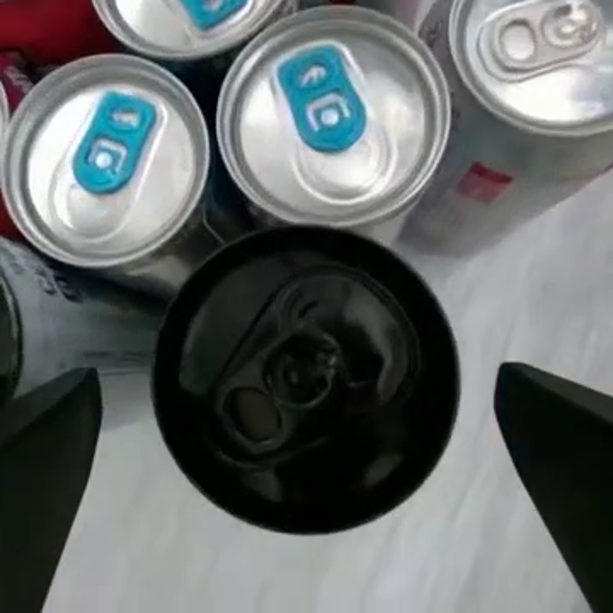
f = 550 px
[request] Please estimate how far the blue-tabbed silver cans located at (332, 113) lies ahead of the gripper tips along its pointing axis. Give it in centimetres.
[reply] 3.7 cm from the fingertips.
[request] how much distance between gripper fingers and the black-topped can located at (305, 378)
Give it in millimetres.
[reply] I estimate 5 mm.
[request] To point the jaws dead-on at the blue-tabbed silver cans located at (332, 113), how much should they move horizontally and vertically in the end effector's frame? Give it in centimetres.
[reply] The gripper should go 1.0 cm right and 5.3 cm up.
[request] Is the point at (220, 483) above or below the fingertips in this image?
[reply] The point at (220, 483) appears below the fingertips in the image.
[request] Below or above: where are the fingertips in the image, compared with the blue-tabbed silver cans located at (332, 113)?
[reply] The fingertips appear below the blue-tabbed silver cans located at (332, 113) in the image.
